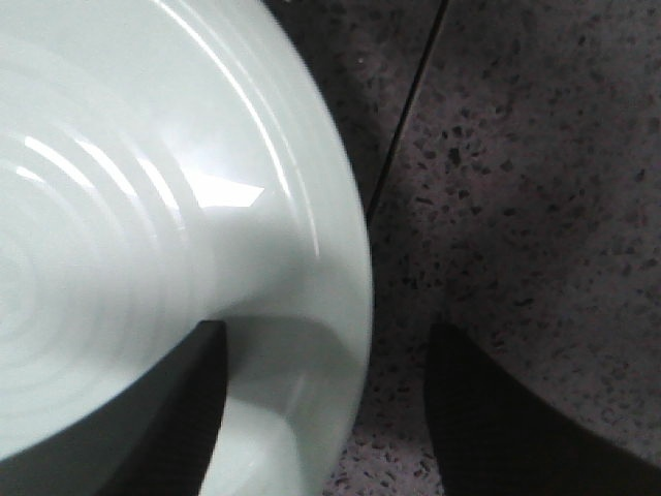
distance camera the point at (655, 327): Somewhere near 0.117 m.
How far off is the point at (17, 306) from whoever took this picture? Somewhere near 0.120 m.
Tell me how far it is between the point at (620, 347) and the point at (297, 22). That's roughly 0.104 m.
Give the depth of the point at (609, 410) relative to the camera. Close to 0.124 m.
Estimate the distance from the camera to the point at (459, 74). It's roughly 0.105 m from the lens.
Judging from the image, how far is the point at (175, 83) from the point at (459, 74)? It comes to 0.058 m.
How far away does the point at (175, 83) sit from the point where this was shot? I'd say 0.102 m.
